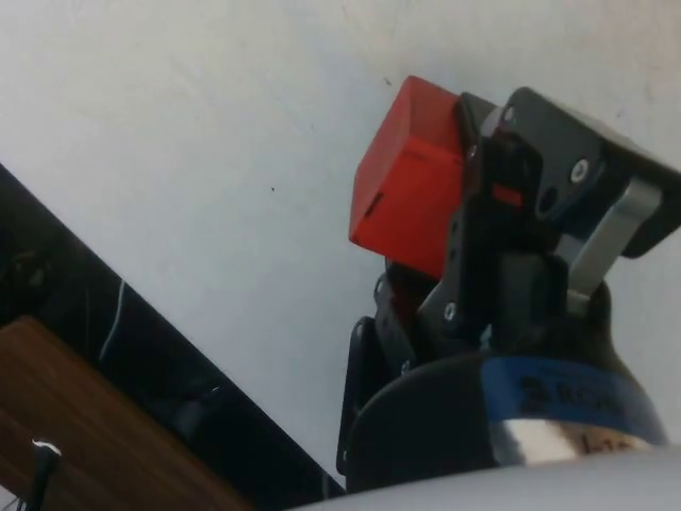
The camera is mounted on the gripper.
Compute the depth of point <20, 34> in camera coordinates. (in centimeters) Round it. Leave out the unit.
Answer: 40
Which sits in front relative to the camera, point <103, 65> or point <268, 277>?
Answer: point <103, 65>
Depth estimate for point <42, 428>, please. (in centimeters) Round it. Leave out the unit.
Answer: 76
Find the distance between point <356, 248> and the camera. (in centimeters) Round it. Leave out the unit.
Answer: 45
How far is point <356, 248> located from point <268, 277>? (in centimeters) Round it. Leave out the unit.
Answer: 8
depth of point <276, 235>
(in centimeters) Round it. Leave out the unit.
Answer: 46
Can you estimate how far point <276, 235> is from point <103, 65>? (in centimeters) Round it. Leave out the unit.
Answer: 15
